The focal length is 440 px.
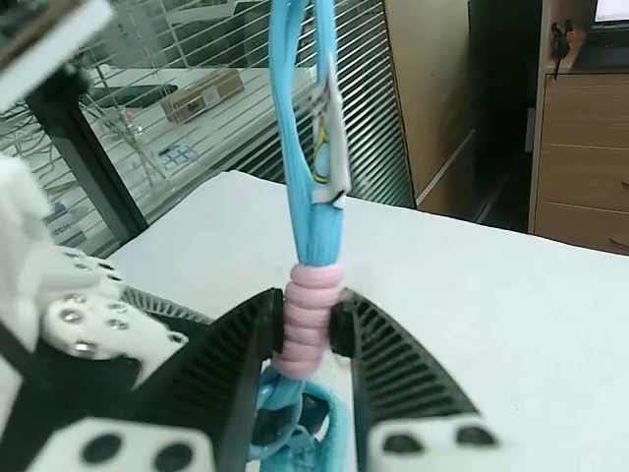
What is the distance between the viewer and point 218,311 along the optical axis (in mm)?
518

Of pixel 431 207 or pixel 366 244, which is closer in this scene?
pixel 366 244

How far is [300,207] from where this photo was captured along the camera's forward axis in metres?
0.121

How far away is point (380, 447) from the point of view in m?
0.073

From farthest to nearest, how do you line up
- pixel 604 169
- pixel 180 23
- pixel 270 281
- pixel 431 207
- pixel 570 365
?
1. pixel 431 207
2. pixel 604 169
3. pixel 180 23
4. pixel 270 281
5. pixel 570 365

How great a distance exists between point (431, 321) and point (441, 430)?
1.212 feet

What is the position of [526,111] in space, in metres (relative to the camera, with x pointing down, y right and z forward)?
(-0.489, 0.795, 1.744)

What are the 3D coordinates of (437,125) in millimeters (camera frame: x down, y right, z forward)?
(-340, 350, 1359)

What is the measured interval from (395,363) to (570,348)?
0.346 metres

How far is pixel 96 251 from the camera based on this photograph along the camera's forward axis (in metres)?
0.744

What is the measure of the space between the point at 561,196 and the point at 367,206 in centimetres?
86.9

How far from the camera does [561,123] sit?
1113 mm

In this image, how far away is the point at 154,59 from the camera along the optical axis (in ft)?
2.408

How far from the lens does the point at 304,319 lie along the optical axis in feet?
0.394

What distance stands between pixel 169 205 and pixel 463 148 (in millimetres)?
1089

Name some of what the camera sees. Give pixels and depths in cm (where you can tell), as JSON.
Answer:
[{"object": "pink coil", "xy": [313, 296], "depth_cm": 11.8}, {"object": "blue strap", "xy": [288, 118]}, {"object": "small tag", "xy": [329, 147], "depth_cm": 11.7}]

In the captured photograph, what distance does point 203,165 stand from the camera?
844 millimetres

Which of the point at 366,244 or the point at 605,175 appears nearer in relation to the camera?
the point at 366,244
